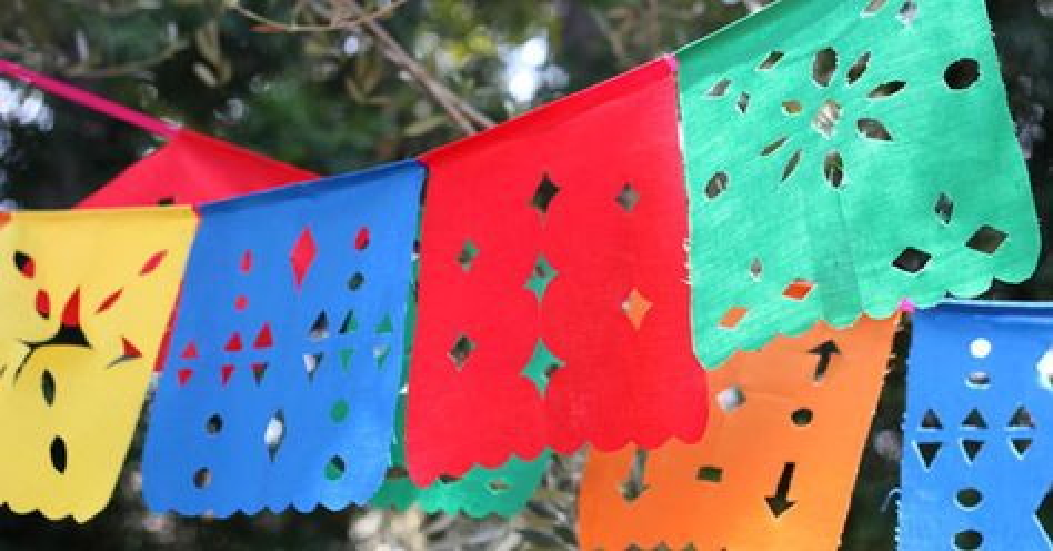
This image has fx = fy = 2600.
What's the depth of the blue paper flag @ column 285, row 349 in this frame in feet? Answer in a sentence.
The camera's distance to the blue paper flag @ column 285, row 349 comes out to 5.3ft.

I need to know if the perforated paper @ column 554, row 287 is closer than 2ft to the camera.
nope

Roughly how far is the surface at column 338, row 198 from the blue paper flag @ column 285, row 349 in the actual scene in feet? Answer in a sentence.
The blue paper flag @ column 285, row 349 lies at a distance from the surface at column 338, row 198 of about 0.3ft.

